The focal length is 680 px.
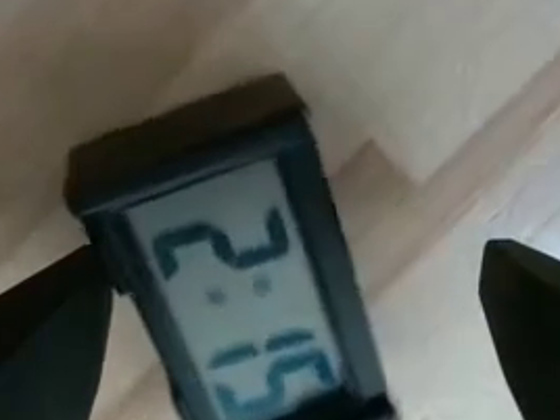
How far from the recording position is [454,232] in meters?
0.12

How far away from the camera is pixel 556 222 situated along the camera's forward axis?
0.13 meters

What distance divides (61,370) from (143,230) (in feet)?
0.07

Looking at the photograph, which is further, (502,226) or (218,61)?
(502,226)

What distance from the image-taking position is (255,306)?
10.2 centimetres

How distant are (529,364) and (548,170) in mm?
40

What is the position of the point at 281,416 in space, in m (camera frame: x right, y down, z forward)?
(0.000, 0.034, 0.114)

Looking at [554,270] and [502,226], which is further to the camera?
[502,226]

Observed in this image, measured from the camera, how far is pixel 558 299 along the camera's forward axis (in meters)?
0.09

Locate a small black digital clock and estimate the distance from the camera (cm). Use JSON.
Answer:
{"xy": [235, 295], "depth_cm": 10.1}

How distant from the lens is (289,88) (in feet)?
0.32

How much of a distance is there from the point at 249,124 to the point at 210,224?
15 millimetres

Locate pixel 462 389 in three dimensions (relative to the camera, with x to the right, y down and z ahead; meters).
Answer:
(0.037, 0.036, 0.141)

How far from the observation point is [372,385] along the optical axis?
11.5 centimetres

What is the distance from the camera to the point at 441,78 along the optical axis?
10.9 centimetres

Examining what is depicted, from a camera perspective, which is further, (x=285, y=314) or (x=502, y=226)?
(x=502, y=226)

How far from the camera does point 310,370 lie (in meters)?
0.11

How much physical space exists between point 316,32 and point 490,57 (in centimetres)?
2.9
